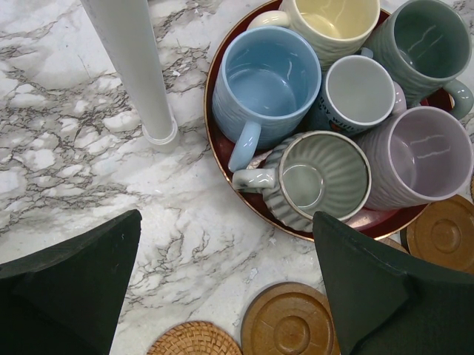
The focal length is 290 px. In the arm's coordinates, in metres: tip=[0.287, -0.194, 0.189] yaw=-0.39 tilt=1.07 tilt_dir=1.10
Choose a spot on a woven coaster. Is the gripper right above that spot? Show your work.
Woven coaster: pixel (193, 338)
Spot straight below the gripper: (211, 227)
Gap right in the picture ≈ -0.017 m
Gap up in the picture ≈ -0.113 m
Picture right, in the arm's axes = (cos(yaw), sin(yaw)) = (cos(-0.39), sin(-0.39)) = (0.925, -0.380)
Picture up, in the arm's axes = (-sin(yaw), cos(yaw)) = (0.380, 0.925)
Move = gap right × picture right + gap up × picture up = -0.017 × (0.925, -0.380) + (-0.113) × (0.380, 0.925) = (-0.059, -0.098) m
Target = tip + move = (0.287, -0.194) + (-0.059, -0.098) = (0.228, -0.292) m
Length of the move = √((-0.059)² + (-0.098)²) = 0.114 m
Lined up (within 0.02 m)? 0.114 ≥ 0.02, so no
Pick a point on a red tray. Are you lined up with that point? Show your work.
Red tray: pixel (378, 225)
Spot straight below the gripper: (211, 227)
Gap right in the picture ≈ 0.192 m
Gap up in the picture ≈ 0.002 m
Picture right, in the arm's axes = (cos(yaw), sin(yaw)) = (cos(-0.39), sin(-0.39)) = (0.925, -0.380)
Picture up, in the arm's axes = (-sin(yaw), cos(yaw)) = (0.380, 0.925)
Move = gap right × picture right + gap up × picture up = 0.192 × (0.925, -0.380) + 0.002 × (0.380, 0.925) = (0.178, -0.071) m
Target = tip + move = (0.287, -0.194) + (0.178, -0.071) = (0.465, -0.265) m
Length of the move = √(0.178² + (-0.071)²) = 0.192 m
Lined up (within 0.02 m)? 0.192 ≥ 0.02, so no
